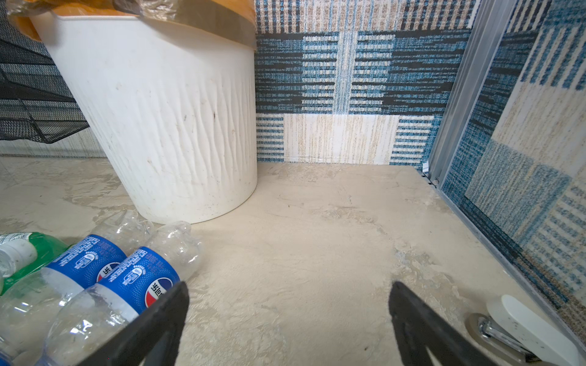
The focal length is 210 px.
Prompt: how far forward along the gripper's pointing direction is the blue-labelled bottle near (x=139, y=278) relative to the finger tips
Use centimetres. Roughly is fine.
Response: 7

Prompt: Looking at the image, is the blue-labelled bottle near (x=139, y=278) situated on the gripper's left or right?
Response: left

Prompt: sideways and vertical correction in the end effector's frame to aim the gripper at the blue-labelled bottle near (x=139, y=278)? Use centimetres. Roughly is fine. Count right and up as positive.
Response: [-14, -7]

